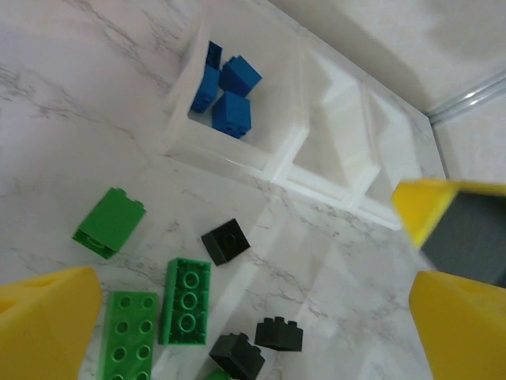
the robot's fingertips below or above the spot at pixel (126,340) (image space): Above.
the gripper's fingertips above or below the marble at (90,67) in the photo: Below.
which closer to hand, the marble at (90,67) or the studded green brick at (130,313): The studded green brick.
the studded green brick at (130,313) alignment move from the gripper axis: 87 mm to the left / 108 mm down.
